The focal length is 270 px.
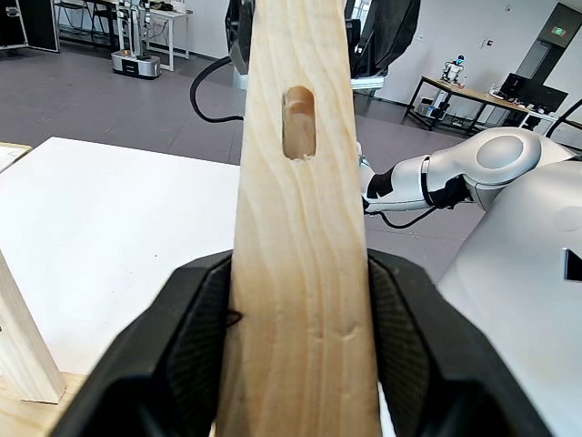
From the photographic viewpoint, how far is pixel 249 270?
79 mm

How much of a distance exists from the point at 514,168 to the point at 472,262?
11.1 cm

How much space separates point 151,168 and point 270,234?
0.680 m

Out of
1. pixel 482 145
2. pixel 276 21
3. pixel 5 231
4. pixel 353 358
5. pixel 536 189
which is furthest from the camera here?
pixel 5 231

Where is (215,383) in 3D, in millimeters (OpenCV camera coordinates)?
(-20, 36, 69)

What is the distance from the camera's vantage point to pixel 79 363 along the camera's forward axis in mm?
319

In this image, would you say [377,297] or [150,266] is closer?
[377,297]

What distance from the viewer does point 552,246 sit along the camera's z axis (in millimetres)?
240

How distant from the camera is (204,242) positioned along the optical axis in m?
0.511

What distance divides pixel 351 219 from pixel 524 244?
0.873 feet

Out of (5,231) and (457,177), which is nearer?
(457,177)

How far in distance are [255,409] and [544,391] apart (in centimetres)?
28.0

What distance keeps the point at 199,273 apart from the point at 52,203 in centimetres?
60.7

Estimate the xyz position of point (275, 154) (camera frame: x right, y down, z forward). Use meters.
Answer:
(-0.007, -0.028, 0.091)

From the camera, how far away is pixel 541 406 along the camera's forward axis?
224 millimetres

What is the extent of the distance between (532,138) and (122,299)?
54.8cm

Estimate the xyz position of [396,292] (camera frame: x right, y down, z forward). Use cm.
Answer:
(2.4, 1.3, 6.5)

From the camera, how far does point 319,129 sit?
3.69 inches

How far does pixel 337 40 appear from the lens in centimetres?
10.4

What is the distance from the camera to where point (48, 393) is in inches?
10.19

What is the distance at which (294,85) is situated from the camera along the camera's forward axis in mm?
99

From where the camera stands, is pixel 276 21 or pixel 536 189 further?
pixel 536 189

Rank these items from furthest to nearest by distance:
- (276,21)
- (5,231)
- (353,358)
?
1. (5,231)
2. (276,21)
3. (353,358)
